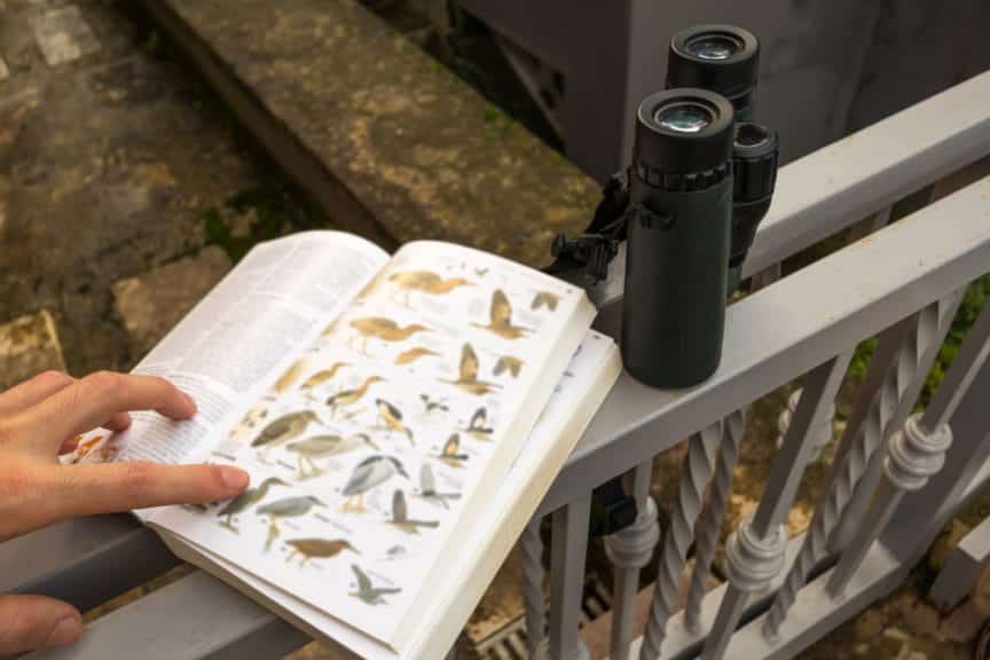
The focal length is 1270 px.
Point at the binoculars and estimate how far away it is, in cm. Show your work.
Location: (684, 207)
Endpoints: (650, 383), (722, 25)
Span in the image = sqrt((722 - 650)**2 + (383 - 25)**2) = 365 px
Actual span ~ 14.7 cm
Distance = focal length * actual span / span in the image = 1270 * 14.7 / 365 = 51.1 cm
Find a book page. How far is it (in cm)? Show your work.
Location: (392, 432)
Endpoints: (265, 576), (533, 270)
Span in the image = sqrt((533 - 265)**2 + (576 - 270)**2) = 407 px
Actual span ~ 17.4 cm
Distance = focal length * actual span / span in the image = 1270 * 17.4 / 407 = 54.3 cm
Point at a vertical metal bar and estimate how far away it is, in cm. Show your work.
Location: (714, 517)
Endpoints: (689, 629), (737, 411)
Span in the image = sqrt((737 - 689)**2 + (629 - 411)**2) = 223 px
Actual span ~ 12.2 cm
Distance = focal length * actual span / span in the image = 1270 * 12.2 / 223 = 69.5 cm
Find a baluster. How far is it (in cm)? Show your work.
Location: (862, 454)
Endpoints: (765, 635), (940, 303)
Span in the image = sqrt((940 - 765)**2 + (635 - 303)**2) = 375 px
Actual span ~ 20.7 cm
Distance = focal length * actual span / span in the image = 1270 * 20.7 / 375 = 70.1 cm
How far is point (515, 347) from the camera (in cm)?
56.1
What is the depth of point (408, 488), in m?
0.524
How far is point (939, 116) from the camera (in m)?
0.628
